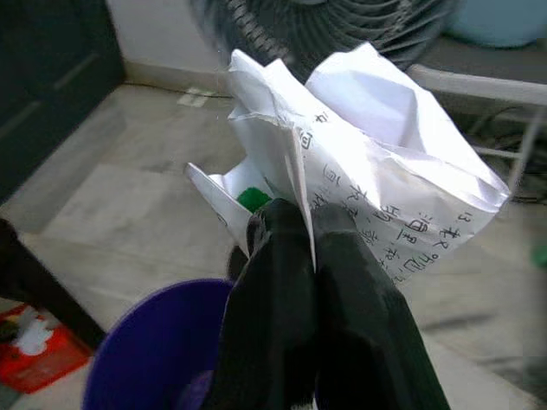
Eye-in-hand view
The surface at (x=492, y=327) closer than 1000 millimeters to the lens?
yes
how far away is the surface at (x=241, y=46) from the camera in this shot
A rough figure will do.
Approximately 350 millimeters.
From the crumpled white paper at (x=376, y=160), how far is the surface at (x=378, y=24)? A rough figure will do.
roughly 267 millimeters
